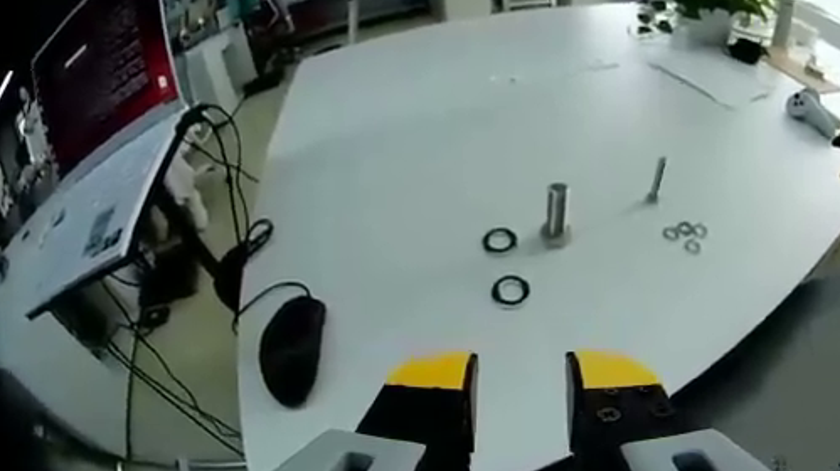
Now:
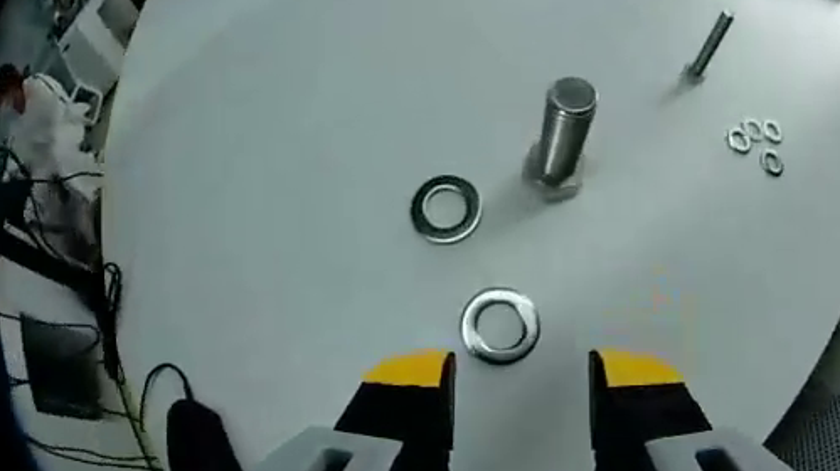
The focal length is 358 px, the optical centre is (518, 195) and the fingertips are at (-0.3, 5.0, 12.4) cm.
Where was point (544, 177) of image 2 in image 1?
[548, 233]
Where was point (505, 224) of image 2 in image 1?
[526, 257]
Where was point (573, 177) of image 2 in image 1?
[563, 234]
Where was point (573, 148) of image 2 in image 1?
[560, 216]
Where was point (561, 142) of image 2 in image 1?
[555, 213]
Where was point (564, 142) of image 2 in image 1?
[556, 212]
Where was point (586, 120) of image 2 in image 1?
[563, 198]
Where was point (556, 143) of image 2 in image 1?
[553, 214]
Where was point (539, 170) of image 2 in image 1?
[547, 230]
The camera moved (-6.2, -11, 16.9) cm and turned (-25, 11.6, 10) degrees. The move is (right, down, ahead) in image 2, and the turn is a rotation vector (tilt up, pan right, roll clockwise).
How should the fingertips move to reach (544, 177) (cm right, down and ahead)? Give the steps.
Same point in image 1: (548, 233)
Lens distortion: small
With the camera's turn undone = (548, 233) rotated by (25, -11.6, -10) degrees = (466, 73)
Shift in y = 73 − 177 = -104 px
Pixels from centre = 73 − 195 = -122 px
Depth = (focal length × move down − pixels from centre × move ahead) / shift = (358 × (-11) − (-122) × 16.9) / (-104) = (-3938 − (-2061.8)) / (-104) = -1876.2 / (-104) = 18.0 cm
Right of the camera = (x − centre x) × depth / focal length = (544 − 518) × 18.0 / 358 = 1.3 cm
Down from the camera = (y − centre y) × depth / focal length = (177 − 195) × 18.0 / 358 = -0.9 cm
Offset = (right, down, depth) − fingertips = (1.3, -0.9, 18.0) − (-0.3, 5.0, 12.4) = (1.6, -5.9, 5.6) cm
Between the fingers? no
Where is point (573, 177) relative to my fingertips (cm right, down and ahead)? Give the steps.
Same point in image 1: (563, 234)
Lens distortion: small
With the camera's turn undone = (563, 234) rotated by (25, -11.6, -10) degrees = (482, 71)
Shift in y = 71 − 177 = -106 px
Pixels from centre = 71 − 195 = -124 px
Depth = (focal length × move down − pixels from centre × move ahead) / shift = (358 × (-11) − (-124) × 16.9) / (-106) = (-3938 − (-2095.6)) / (-106) = -1842.4 / (-106) = 17.4 cm
Right of the camera = (x − centre x) × depth / focal length = (573 − 518) × 17.4 / 358 = 2.7 cm
Down from the camera = (y − centre y) × depth / focal length = (177 − 195) × 17.4 / 358 = -0.9 cm
Offset = (right, down, depth) − fingertips = (2.7, -0.9, 17.4) − (-0.3, 5.0, 12.4) = (3.0, -5.9, 5.0) cm
Between the fingers? no
